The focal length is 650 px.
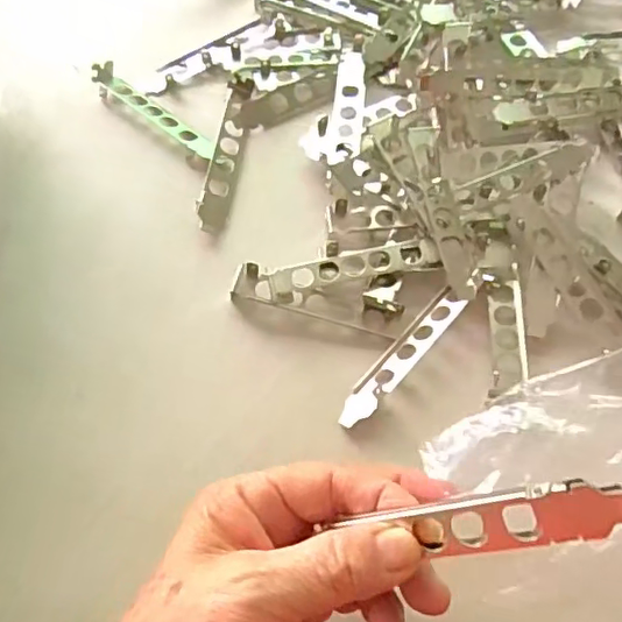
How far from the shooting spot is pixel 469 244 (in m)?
0.38

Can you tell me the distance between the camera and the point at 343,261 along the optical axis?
0.38 m

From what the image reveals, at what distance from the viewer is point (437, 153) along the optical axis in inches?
15.99

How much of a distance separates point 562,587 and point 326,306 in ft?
0.62

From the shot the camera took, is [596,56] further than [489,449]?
Yes

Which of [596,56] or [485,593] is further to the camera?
[596,56]

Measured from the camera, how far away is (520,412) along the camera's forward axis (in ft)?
0.85

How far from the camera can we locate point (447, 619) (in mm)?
311

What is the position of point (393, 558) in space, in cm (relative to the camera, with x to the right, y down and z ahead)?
(3.0, 8.9, 23.3)

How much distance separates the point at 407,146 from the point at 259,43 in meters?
0.15

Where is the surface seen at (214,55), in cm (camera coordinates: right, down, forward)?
(-6.9, -18.3, 47.0)

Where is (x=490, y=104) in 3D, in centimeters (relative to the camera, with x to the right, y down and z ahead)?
(11.9, -13.6, 43.7)

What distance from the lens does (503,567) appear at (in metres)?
0.32

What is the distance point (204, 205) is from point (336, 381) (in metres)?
0.14

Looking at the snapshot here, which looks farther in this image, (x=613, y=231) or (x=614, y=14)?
(x=614, y=14)

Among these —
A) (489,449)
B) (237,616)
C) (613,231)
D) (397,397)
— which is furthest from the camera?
(613,231)

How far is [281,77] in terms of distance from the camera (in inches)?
18.10

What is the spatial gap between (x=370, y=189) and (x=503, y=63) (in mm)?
133

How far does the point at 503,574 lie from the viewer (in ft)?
1.05

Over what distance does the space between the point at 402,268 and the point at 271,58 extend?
0.19m

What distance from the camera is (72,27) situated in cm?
47.7

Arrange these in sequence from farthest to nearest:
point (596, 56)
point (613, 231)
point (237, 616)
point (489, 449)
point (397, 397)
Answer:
1. point (596, 56)
2. point (613, 231)
3. point (397, 397)
4. point (489, 449)
5. point (237, 616)

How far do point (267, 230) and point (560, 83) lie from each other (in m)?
0.22
